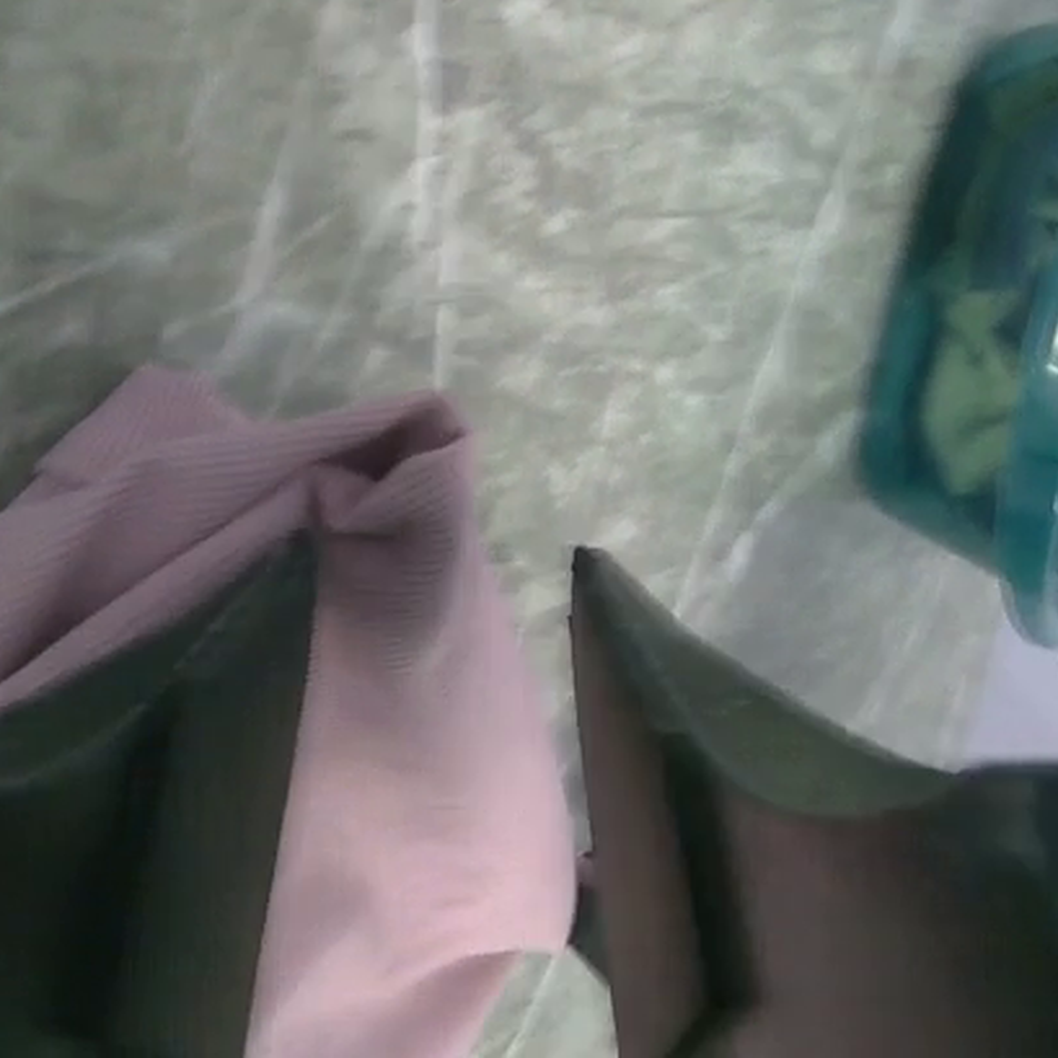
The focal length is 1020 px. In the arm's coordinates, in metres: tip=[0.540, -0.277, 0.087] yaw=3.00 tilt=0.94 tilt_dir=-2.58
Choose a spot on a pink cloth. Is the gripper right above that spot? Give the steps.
Pink cloth: pixel (422, 862)
Where the gripper would land: (409, 550)
Offset right in the image ≈ 0.021 m
Offset up in the image ≈ -0.085 m
Image right, in the arm's axes = (cos(yaw), sin(yaw)) = (cos(3.00), sin(3.00)) = (-0.990, 0.141)
Image up, in the arm's axes = (-sin(yaw), cos(yaw)) = (-0.141, -0.990)
Move = offset right × image right + offset up × image up = 0.021 × (-0.990, 0.141) + (-0.085) × (-0.141, -0.990) = (-0.009, 0.087) m
New position = tip + move = (0.540, -0.277) + (-0.009, 0.087) = (0.531, -0.190) m
Distance to move = √((-0.009)² + 0.087²) = 0.087 m
Lined up (within 0.02 m)? 0.087 ≥ 0.02, so no
